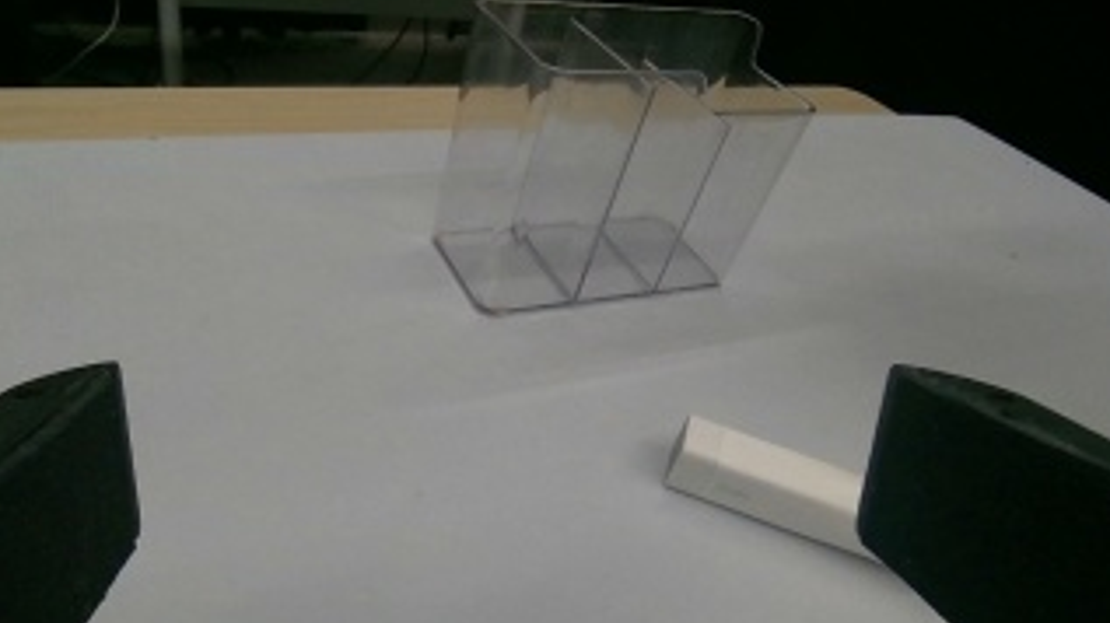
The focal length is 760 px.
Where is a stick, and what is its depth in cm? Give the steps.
Position in the image: (768, 484)
Opposite edges: (765, 524), (792, 452)
Size in pixels = √((792 − 765)² + (524 − 452)²) = 77 px
Real size ≈ 2.5 cm
Distance = focal length × real size ÷ size in pixels = 760 × 2.5 ÷ 77 = 24.7 cm
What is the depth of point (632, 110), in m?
0.26
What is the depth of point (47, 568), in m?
0.07
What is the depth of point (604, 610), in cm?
22.0
